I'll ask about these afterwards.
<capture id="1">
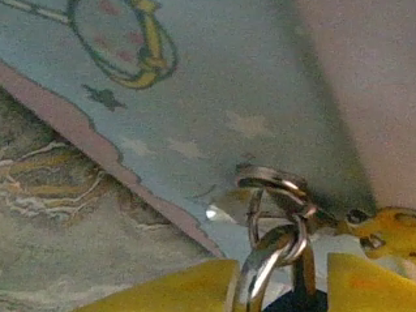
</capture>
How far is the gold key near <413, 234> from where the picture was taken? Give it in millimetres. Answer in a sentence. The distance from the camera to the gold key near <413, 234> is 85 mm.
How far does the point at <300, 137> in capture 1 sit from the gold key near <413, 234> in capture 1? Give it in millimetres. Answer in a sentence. From the gold key near <413, 234> in capture 1 to the point at <300, 137> in capture 1 it is 27 mm.
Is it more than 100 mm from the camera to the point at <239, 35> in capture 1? No.
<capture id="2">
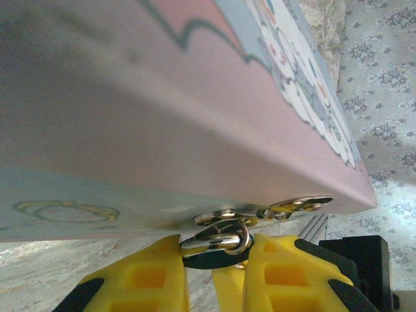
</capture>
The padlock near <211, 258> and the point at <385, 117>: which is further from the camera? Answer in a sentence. Between the point at <385, 117> and the padlock near <211, 258>, the one that lies farther from the camera is the point at <385, 117>.
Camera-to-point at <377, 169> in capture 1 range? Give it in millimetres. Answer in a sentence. The camera depth at the point at <377, 169> in capture 1 is 78 mm.
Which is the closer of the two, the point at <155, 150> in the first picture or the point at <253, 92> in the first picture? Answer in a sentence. Of the point at <155, 150> in the first picture and the point at <253, 92> in the first picture, the shallower in depth is the point at <253, 92> in the first picture.
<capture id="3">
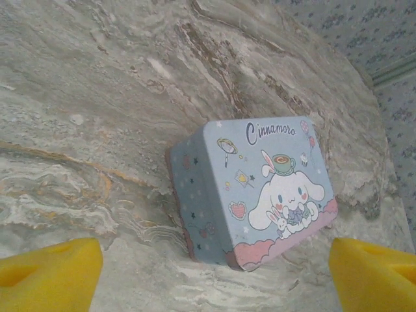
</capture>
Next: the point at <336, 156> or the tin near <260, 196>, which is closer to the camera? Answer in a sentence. Looking at the point at <336, 156> and the tin near <260, 196>, what sits nearer the lens is the tin near <260, 196>.
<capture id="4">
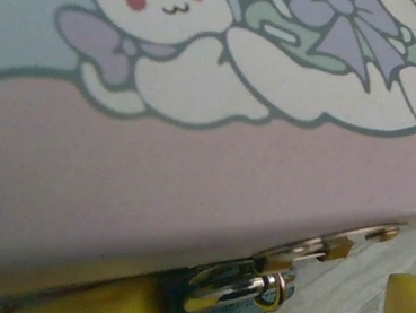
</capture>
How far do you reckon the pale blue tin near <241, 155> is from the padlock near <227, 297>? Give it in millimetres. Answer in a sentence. In the real scene, the pale blue tin near <241, 155> and the padlock near <227, 297> are separated by 41 mm, point to point.
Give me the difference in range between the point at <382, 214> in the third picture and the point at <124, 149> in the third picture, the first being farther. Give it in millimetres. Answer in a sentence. Measured from the camera, the point at <382, 214> in the third picture sits behind the point at <124, 149> in the third picture by 314 mm.
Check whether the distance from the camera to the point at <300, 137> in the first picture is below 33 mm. No.
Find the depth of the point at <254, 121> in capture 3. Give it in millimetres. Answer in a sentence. The distance from the camera to the point at <254, 121> in capture 3 is 250 mm.
